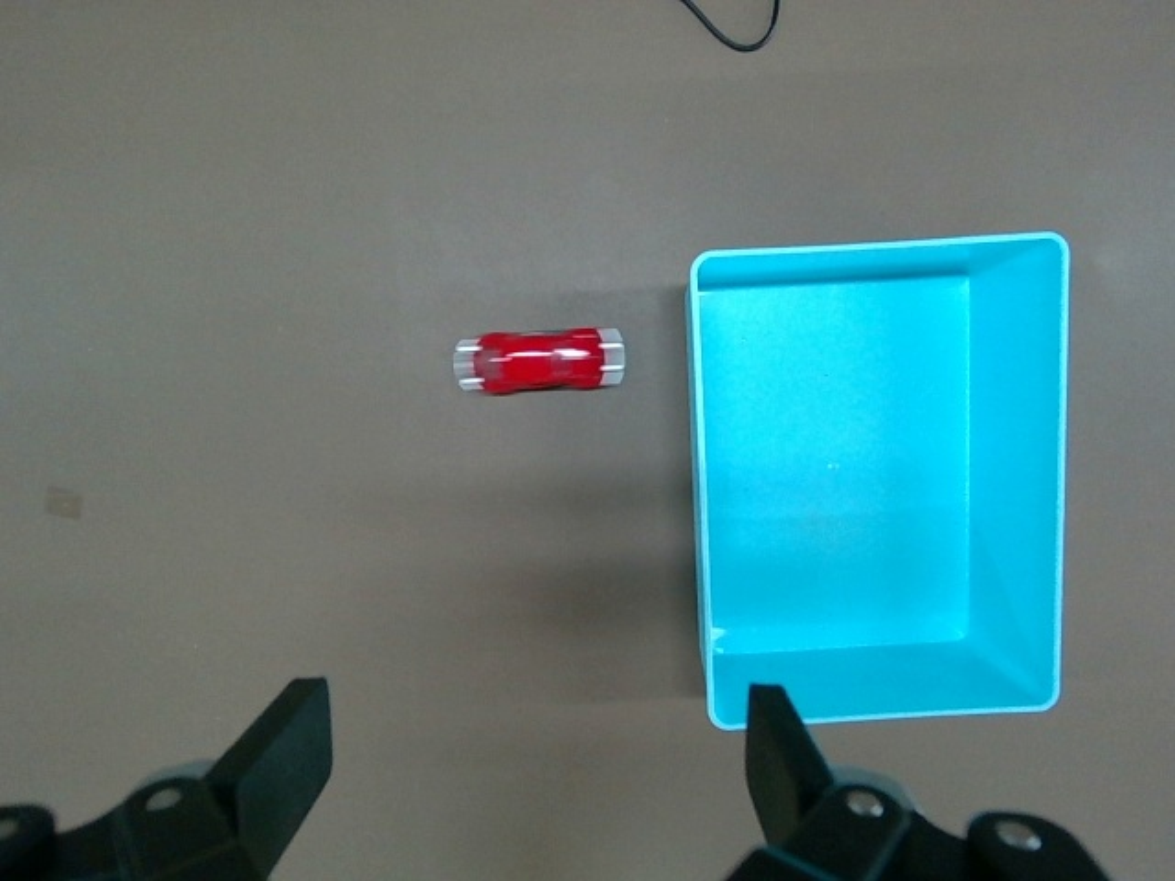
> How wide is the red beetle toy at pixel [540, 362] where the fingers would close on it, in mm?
around 41 mm
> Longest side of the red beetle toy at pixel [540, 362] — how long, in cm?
around 12.9 cm
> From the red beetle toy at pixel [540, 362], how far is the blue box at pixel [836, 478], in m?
around 0.252 m
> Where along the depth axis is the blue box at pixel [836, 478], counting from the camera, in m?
around 0.565 m
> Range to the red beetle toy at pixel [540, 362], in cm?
around 51.1 cm
